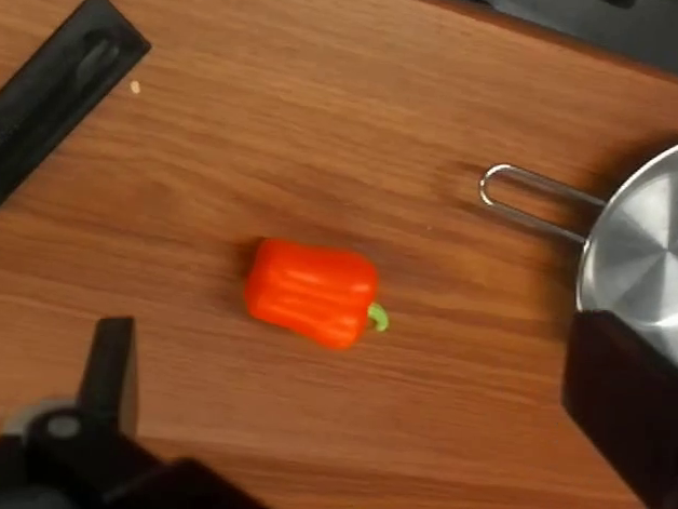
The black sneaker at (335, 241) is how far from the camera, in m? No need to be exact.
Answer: not in this picture
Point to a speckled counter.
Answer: no speckled counter visible
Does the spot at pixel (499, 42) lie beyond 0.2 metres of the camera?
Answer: yes
